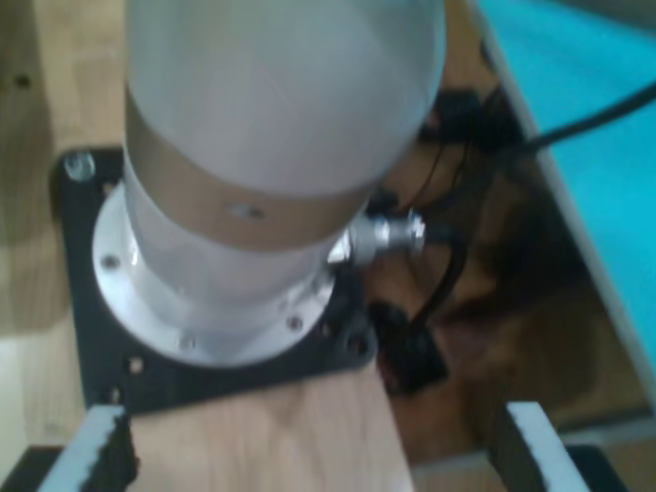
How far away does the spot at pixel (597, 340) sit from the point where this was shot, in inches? 51.5 inches
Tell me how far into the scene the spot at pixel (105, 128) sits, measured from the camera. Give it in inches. 13.7 inches
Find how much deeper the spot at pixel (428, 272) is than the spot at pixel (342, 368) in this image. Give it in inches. 36.3 inches
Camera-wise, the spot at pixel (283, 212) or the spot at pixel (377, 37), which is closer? the spot at pixel (377, 37)
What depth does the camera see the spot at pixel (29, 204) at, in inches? 12.5 inches
